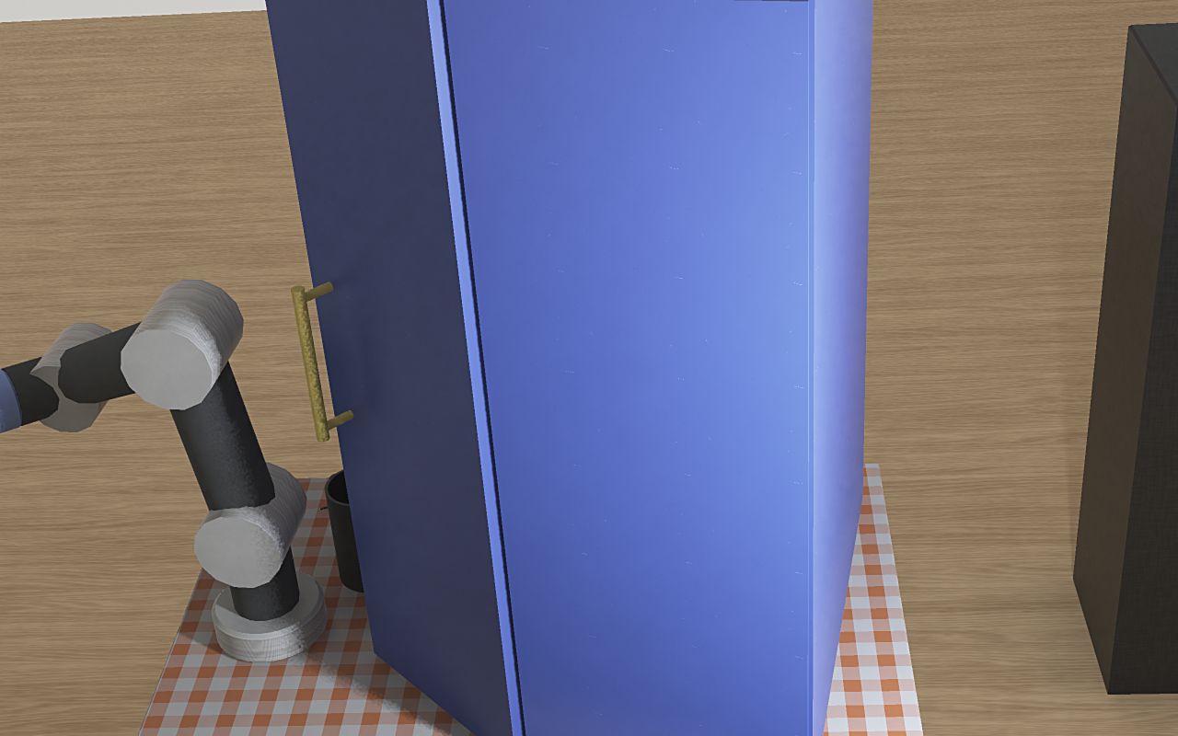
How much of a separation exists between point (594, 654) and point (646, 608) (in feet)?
0.232

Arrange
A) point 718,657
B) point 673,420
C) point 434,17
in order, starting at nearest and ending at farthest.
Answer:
point 434,17 < point 673,420 < point 718,657

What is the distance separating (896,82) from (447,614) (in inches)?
155.94

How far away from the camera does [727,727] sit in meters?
1.431

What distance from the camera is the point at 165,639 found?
10.416ft

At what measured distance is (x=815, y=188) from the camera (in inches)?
46.30

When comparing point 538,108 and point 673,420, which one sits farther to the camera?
point 673,420

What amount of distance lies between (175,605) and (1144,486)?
1743 millimetres

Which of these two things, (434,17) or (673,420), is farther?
(673,420)

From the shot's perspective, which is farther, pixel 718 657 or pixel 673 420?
pixel 718 657

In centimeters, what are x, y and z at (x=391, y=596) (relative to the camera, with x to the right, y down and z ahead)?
(-17.7, 20.5, 156.6)

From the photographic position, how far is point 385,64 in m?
1.219

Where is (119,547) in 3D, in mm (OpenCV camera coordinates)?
(-921, 353, 3426)

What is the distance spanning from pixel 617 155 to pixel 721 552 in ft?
1.102

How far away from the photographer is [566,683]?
144.6cm

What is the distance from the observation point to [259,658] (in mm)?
1643

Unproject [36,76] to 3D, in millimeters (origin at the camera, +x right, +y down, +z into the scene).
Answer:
(-1792, -944, 5665)

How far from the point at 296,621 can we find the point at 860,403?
0.581 m

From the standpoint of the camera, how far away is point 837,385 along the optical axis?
1432 millimetres

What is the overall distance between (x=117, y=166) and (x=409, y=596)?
375.7 centimetres

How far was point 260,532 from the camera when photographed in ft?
5.164

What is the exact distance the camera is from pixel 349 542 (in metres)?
1.702

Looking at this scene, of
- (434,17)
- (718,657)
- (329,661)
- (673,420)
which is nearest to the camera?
(434,17)
